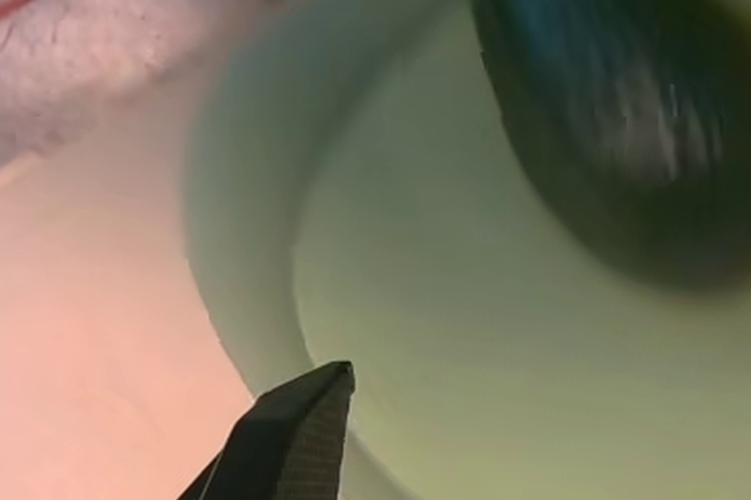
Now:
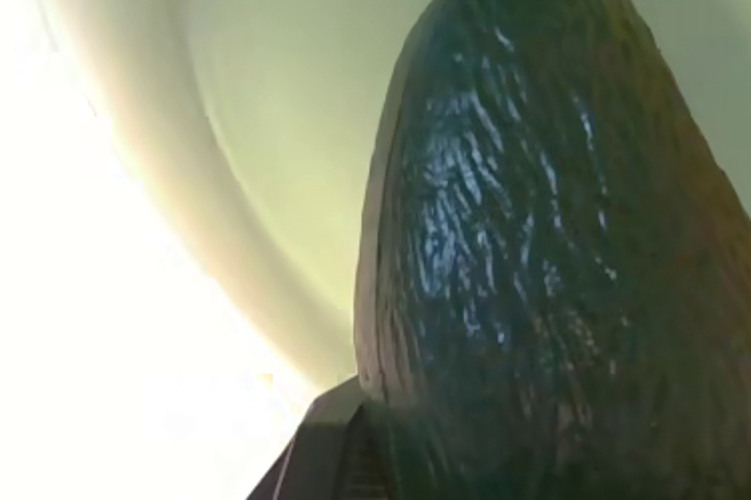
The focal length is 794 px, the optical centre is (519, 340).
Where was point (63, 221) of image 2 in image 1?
[140, 375]
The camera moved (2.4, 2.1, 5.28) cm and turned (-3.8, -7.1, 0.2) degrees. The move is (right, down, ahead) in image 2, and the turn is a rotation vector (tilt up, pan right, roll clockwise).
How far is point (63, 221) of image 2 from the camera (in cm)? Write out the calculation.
Match in image 1: (140, 375)
Lens distortion: small
Without the rotation = (140, 375) rotated by (3.8, 7.1, -0.2) degrees = (255, 323)
Shift in x = 255 - 63 = 192 px
Pixels from centre = 255 - 519 = -264 px
Depth = (focal length * move right - pixels from centre * move ahead) / shift = (794 * 2.4 - (-264) * 5.28) / 192 = (1905.6 - (-1393.92)) / 192 = 3299.52 / 192 = 17.2 cm
